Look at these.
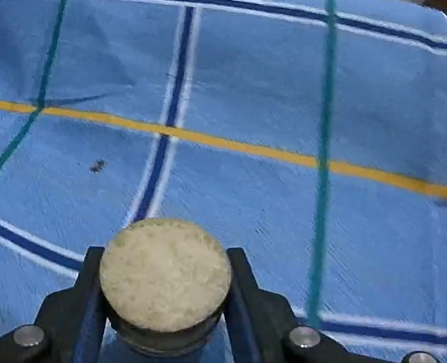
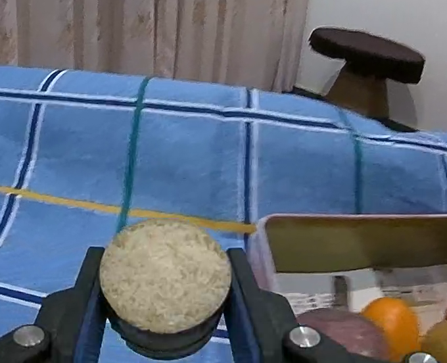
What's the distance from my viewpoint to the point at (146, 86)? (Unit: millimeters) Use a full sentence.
The distance between the lens and the point at (146, 86) is 293 millimeters.
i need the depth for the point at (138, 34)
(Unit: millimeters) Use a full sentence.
The estimated depth of the point at (138, 34) from the camera is 1233 millimeters.
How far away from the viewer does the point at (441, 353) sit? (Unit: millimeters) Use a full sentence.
By my estimate, the point at (441, 353) is 170 millimeters from the camera.
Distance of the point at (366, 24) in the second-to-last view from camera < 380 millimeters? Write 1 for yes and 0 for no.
1
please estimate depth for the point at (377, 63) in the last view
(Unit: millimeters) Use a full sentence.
The z-distance from the camera to the point at (377, 63) in the last view is 1736 millimeters.
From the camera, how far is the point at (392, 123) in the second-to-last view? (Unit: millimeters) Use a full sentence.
The camera is separated from the point at (392, 123) in the second-to-last view by 194 millimeters.
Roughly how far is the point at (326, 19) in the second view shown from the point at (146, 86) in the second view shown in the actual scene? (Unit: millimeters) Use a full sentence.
Taking depth into account, the point at (326, 19) in the second view shown and the point at (146, 86) in the second view shown are 2316 millimeters apart.
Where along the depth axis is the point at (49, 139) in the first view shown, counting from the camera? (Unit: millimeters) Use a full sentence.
The camera sees the point at (49, 139) in the first view shown at a depth of 194 millimeters.
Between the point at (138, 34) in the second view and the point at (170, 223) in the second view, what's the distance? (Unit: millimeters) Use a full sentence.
Taking depth into account, the point at (138, 34) in the second view and the point at (170, 223) in the second view are 1253 millimeters apart.
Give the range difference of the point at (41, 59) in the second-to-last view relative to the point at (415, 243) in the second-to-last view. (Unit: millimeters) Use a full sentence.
Relative to the point at (415, 243) in the second-to-last view, the point at (41, 59) in the second-to-last view is further back by 41 millimeters.
